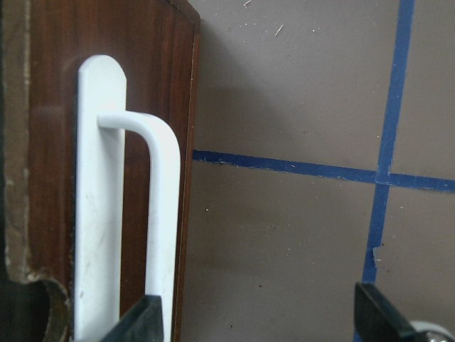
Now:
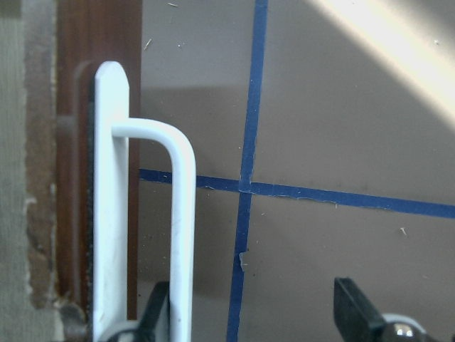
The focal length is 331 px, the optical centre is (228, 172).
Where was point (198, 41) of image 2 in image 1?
[335, 25]
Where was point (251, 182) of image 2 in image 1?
[389, 173]
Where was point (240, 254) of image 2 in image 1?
[374, 249]
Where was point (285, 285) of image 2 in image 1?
[424, 284]
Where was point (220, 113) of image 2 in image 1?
[356, 100]
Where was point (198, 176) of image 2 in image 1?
[329, 166]
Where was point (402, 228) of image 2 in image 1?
out of view
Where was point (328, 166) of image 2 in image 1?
out of view
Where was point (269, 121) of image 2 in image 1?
[413, 108]
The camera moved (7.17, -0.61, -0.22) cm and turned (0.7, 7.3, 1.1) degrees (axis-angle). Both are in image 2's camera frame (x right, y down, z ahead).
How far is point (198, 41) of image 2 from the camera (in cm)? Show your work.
Match in image 1: (335, 25)
Lens distortion: small
With the camera's turn undone = (335, 25) rotated by (-0.7, -7.3, -1.1) degrees = (287, 33)
Disparity in x = 287 - 198 = 89 px
Pixels from centre = 287 - 228 = 59 px
Depth = (focal length * move right - pixels from centre * move ahead) / disparity = (331 * 7.17 - 59 * (-0.22)) / 89 = (2373.27 - (-12.98)) / 89 = 2386.25 / 89 = 26.8 cm
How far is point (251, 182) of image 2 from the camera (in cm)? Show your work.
Match in image 1: (389, 173)
Lens distortion: small
With the camera's turn undone = (389, 173) rotated by (-0.7, -7.3, -1.1) degrees = (340, 174)
Disparity in x = 340 - 251 = 89 px
Pixels from centre = 340 - 228 = 112 px
Depth = (focal length * move right - pixels from centre * move ahead) / disparity = (331 * 7.17 - 112 * (-0.22)) / 89 = (2373.27 - (-24.64)) / 89 = 2397.91 / 89 = 26.9 cm
